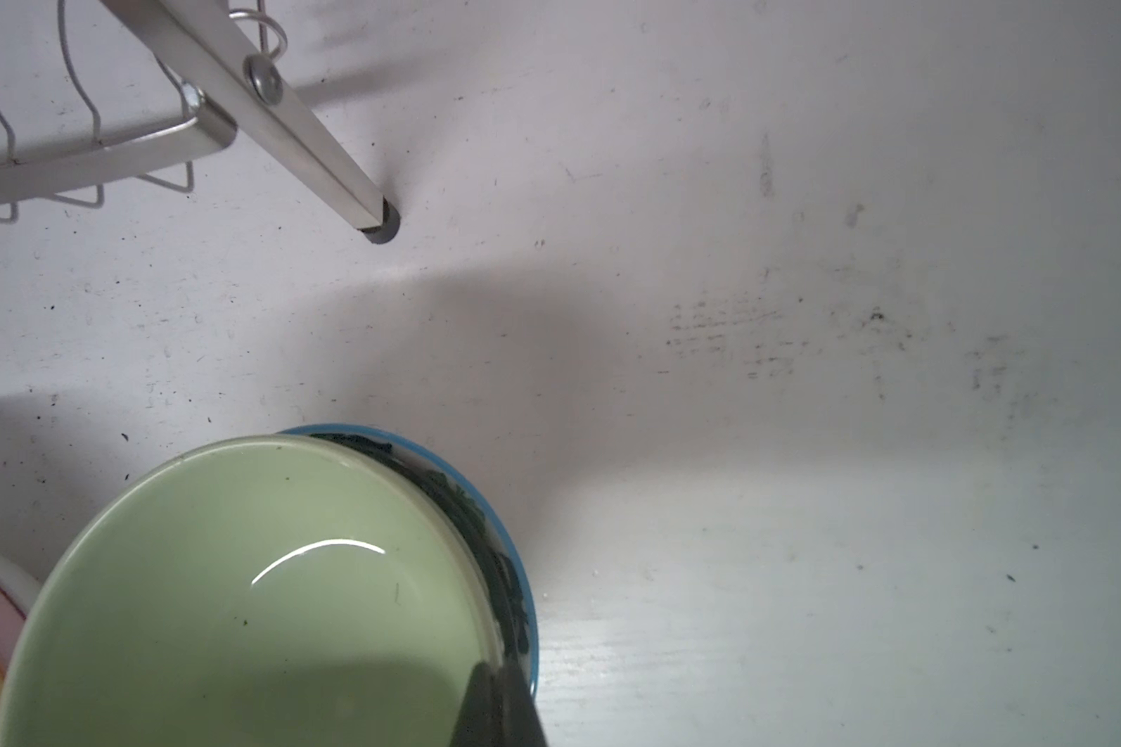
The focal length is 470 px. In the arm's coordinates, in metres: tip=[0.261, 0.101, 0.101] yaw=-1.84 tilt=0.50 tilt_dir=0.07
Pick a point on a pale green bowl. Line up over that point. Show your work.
Pale green bowl: pixel (259, 631)
Where the gripper would land: (536, 555)
Error right in the image ≈ -0.072 m
Error up in the image ≈ -0.005 m
Image right, in the arm's axes = (cos(yaw), sin(yaw)) = (cos(-1.84), sin(-1.84)) = (-0.266, -0.964)
Image up, in the arm's axes = (-sin(yaw), cos(yaw)) = (0.964, -0.266)
Move = error right × image right + error up × image up = -0.072 × (-0.266, -0.964) + (-0.005) × (0.964, -0.266) = (0.014, 0.071) m
Target = tip + move = (0.261, 0.101) + (0.014, 0.071) = (0.275, 0.172) m
Distance to move = √(0.014² + 0.071²) = 0.072 m
Lined up to begin with (within 0.02 m)? 0.072 ≥ 0.02, so no
